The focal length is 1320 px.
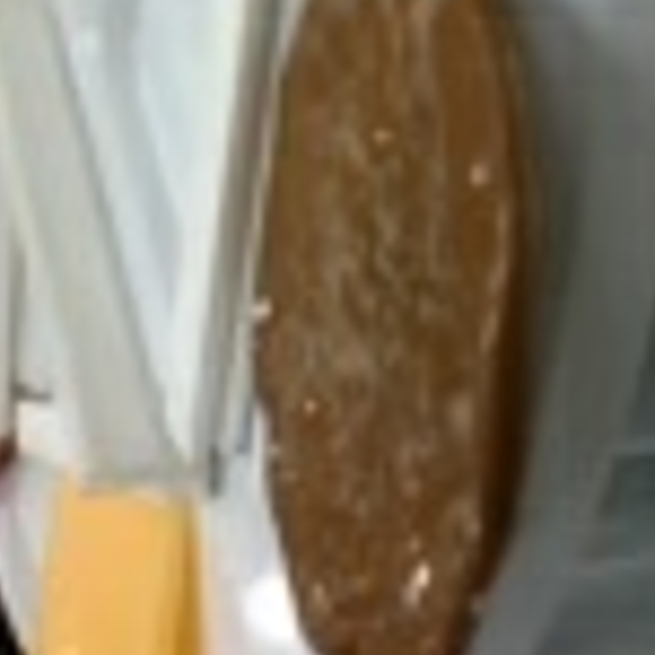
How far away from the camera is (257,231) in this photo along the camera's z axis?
0.158m

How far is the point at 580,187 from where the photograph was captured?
0.344 ft

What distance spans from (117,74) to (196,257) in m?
0.051

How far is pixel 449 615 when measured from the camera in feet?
0.310

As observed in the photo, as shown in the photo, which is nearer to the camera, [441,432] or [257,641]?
[441,432]

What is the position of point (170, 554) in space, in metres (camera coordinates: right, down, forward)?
(-0.023, 0.033, 0.196)

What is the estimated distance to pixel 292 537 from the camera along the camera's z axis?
139 millimetres

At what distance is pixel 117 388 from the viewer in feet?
0.587

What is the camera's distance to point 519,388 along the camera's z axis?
0.087 m

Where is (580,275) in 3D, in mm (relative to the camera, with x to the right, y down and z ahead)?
(21, -4, 108)

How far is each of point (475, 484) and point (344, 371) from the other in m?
0.036

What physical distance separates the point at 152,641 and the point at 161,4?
0.304 feet

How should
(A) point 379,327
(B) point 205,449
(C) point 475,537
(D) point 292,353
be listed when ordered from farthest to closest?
(B) point 205,449, (D) point 292,353, (A) point 379,327, (C) point 475,537

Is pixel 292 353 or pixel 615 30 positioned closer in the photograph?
pixel 615 30

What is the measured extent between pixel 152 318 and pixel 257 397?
0.036 m

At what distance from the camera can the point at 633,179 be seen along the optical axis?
0.105 m

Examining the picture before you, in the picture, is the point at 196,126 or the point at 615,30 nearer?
the point at 615,30

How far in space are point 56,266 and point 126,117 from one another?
27 mm

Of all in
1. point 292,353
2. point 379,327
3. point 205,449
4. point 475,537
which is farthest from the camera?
point 205,449

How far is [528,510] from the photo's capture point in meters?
0.119

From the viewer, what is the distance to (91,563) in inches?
8.82

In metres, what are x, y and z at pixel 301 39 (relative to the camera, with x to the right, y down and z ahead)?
(-0.003, -0.030, 0.139)

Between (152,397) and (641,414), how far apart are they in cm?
6.5
